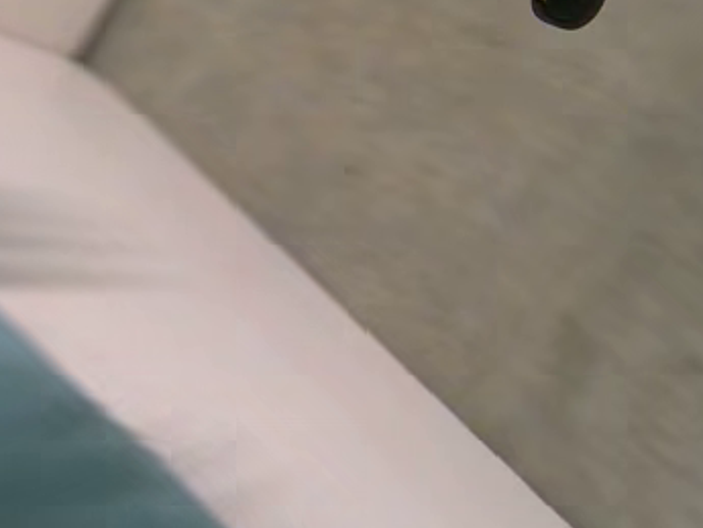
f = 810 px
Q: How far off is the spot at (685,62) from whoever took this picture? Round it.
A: I'd estimate 62cm.
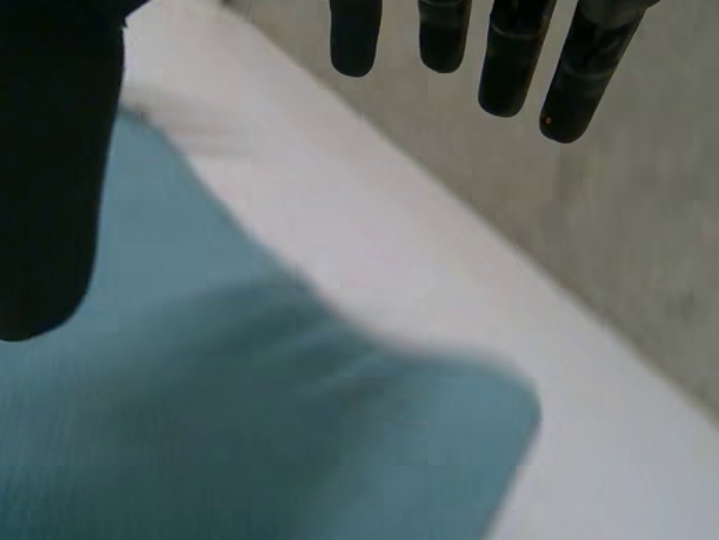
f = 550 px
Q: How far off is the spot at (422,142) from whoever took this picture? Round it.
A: I'd estimate 71cm.
